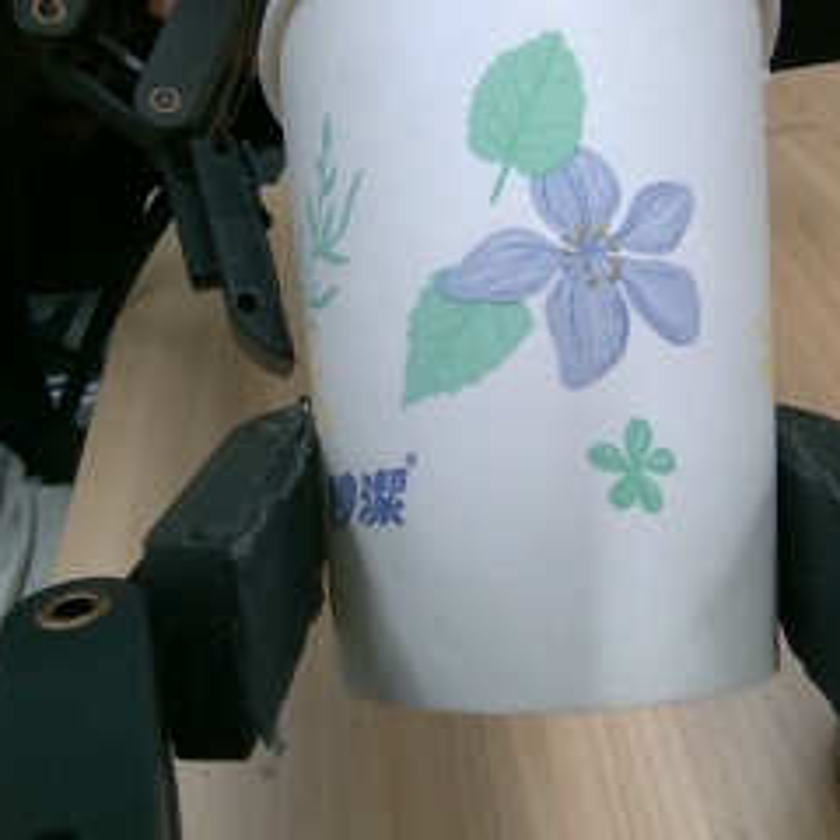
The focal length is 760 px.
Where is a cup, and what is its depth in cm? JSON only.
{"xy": [540, 351], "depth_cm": 7.5}
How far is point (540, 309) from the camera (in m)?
0.075
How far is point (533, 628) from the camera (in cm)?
7.5
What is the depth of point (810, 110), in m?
0.455
